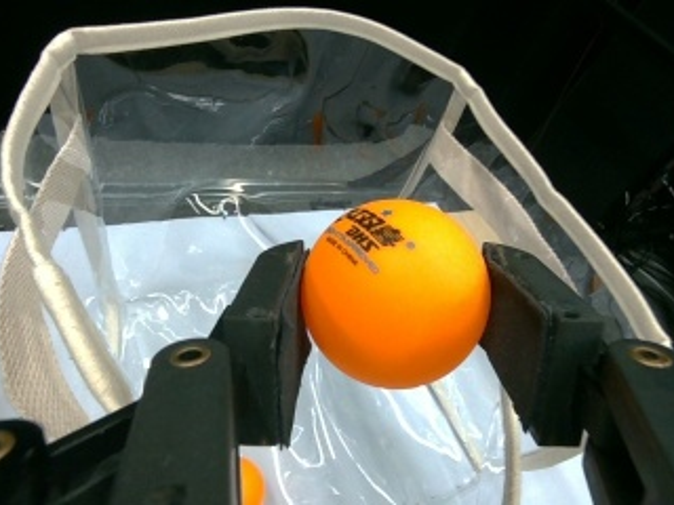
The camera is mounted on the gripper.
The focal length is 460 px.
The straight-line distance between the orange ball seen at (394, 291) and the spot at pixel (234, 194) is 31.1 cm.
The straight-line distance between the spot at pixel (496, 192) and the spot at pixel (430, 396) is 18.3 cm.
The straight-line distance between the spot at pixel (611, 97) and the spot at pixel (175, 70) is 133.0 cm.
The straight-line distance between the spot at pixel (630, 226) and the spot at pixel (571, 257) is 168.6 cm.
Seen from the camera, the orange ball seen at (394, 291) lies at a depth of 7.1 cm.
